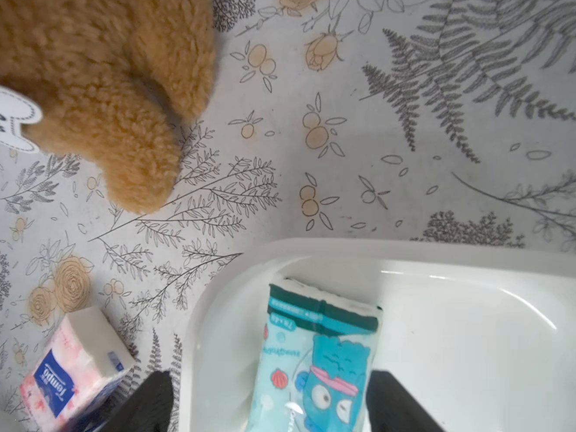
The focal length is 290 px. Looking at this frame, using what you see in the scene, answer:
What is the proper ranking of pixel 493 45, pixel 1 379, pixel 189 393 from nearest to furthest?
pixel 189 393 < pixel 493 45 < pixel 1 379

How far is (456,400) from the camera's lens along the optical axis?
14.1 centimetres

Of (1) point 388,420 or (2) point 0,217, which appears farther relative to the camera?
(2) point 0,217

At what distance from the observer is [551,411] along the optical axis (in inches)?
5.20

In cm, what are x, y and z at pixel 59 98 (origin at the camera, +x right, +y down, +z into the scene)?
(-9.7, -4.7, 11.9)

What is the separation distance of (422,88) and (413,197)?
5.0 centimetres

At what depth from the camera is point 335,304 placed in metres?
0.13

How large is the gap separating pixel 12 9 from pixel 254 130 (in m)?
0.11

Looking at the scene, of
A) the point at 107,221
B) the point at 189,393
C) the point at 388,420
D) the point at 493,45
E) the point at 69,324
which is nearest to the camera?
the point at 388,420

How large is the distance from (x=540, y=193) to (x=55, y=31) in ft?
0.69

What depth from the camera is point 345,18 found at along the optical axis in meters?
0.16

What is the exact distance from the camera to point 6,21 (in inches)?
3.76

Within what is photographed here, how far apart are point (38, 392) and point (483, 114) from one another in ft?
0.99

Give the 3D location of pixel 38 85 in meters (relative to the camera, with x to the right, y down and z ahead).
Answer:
(-0.099, -0.048, 0.110)

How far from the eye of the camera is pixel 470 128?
0.14 m

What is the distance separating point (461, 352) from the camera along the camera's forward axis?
0.14 m

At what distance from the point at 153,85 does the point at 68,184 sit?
124mm

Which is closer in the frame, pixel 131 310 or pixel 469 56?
pixel 469 56

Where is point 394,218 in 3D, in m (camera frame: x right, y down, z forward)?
(0.053, 0.001, 0.152)

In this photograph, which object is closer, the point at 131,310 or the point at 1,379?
the point at 131,310

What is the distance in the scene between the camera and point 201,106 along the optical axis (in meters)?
0.18

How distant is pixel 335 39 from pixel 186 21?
7.9cm

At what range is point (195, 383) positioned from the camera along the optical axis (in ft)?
0.36
